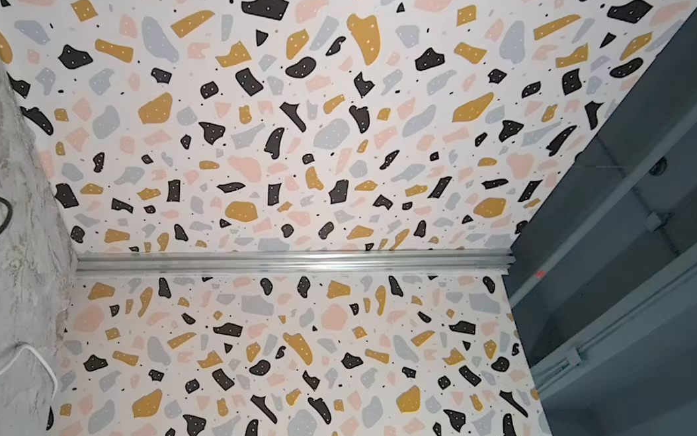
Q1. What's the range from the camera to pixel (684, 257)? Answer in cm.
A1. 255.7 centimeters.

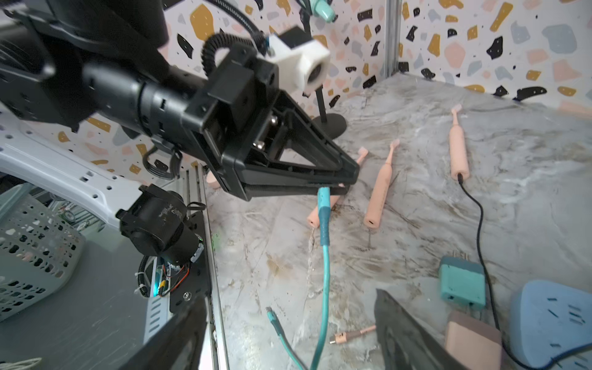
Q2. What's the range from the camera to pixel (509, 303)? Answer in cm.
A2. 23.9 centimeters.

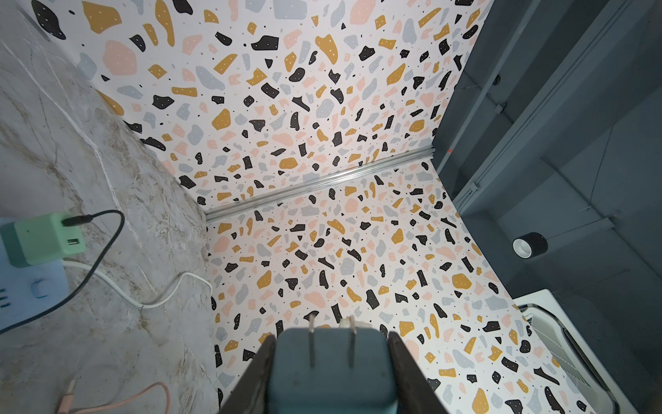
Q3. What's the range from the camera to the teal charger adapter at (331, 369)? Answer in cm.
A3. 7.4 centimeters.

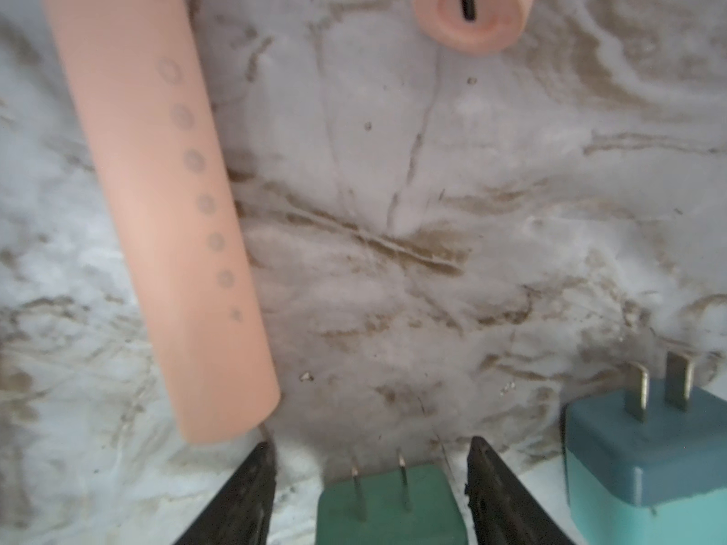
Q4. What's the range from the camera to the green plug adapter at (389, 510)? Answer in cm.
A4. 8.4 centimeters.

